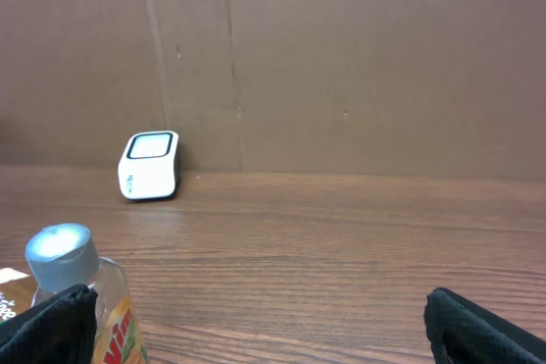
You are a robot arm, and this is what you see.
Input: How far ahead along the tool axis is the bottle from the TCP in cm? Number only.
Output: 6.2
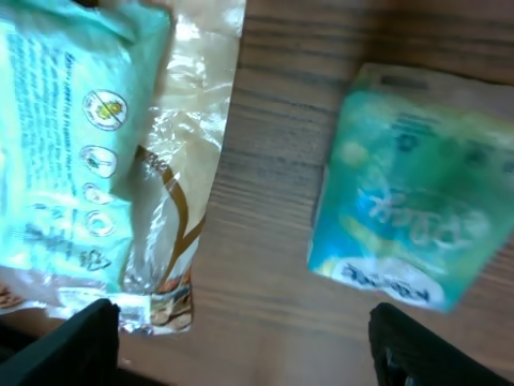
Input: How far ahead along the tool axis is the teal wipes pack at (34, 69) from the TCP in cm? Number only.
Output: 3.1
